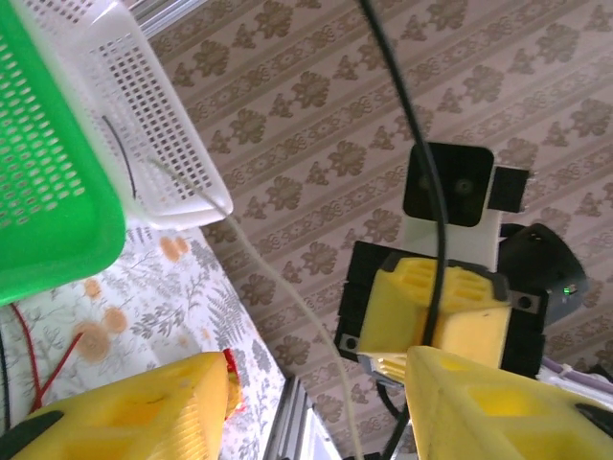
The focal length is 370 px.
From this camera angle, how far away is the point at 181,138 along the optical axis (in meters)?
0.54

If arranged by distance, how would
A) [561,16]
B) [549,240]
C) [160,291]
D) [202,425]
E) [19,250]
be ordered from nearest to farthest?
[202,425], [549,240], [19,250], [160,291], [561,16]

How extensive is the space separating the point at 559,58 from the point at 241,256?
2.172ft

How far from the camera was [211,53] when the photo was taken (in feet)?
2.24

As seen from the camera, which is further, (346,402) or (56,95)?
(346,402)

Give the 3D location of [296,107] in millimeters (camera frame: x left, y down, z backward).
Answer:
(24, -224, -682)

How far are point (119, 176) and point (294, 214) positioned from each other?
1.393 ft

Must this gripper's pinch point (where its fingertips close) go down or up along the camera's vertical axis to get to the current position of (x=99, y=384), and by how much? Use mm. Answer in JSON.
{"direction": "down", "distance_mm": 98}

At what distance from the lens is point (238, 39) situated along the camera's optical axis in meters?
0.68

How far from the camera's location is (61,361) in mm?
293

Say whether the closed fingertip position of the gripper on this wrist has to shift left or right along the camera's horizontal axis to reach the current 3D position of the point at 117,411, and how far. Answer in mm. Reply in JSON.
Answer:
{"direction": "left", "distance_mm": 38}

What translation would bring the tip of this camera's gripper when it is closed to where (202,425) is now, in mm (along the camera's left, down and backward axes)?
(24, 6, 18)

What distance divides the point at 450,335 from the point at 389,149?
23.46 inches

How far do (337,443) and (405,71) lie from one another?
731 millimetres

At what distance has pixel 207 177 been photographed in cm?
54.2

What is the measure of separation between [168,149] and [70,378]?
339 millimetres

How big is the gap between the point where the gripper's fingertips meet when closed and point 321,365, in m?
0.69

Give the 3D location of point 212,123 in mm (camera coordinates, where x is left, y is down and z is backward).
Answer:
(184, -202, -700)

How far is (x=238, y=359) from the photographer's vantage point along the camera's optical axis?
22.29 inches

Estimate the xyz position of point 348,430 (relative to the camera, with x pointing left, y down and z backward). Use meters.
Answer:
(-0.078, 0.406, -0.752)

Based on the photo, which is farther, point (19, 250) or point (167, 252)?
point (167, 252)

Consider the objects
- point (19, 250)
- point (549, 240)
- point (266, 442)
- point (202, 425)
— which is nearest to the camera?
point (202, 425)

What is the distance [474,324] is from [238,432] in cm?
44.0

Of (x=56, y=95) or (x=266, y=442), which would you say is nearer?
(x=56, y=95)

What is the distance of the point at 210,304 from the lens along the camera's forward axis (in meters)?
0.57

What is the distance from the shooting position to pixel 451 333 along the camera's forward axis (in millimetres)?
116

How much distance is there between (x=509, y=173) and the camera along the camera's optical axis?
18.5cm
